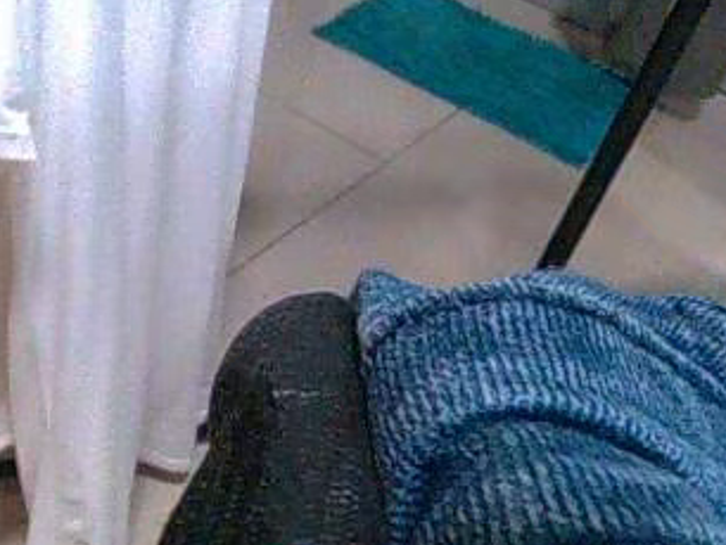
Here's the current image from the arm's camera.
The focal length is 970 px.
Q1. which is nearer, the surface at column 712, row 418 or the surface at column 563, row 458
A1. surface at column 563, row 458

Q2. Which object has the greater depth, the surface at column 328, row 510 or the surface at column 311, row 221?
A2. surface at column 311, row 221

Q3. the depth at the surface at column 644, row 110 in mm?
A3. 723

